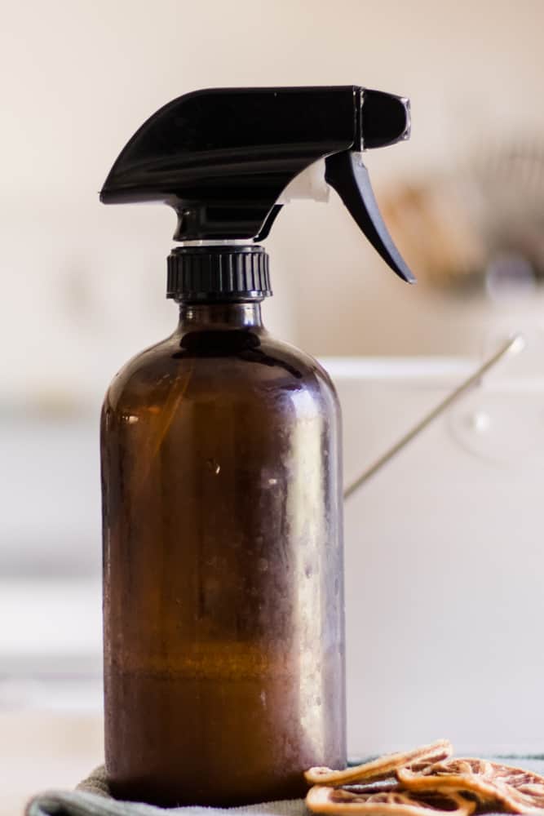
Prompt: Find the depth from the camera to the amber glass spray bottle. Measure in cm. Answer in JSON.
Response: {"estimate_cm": 52.6}

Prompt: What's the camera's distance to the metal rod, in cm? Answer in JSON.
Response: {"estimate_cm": 73.8}

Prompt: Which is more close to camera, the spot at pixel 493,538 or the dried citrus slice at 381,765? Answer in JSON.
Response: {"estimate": "dried citrus slice at 381,765"}

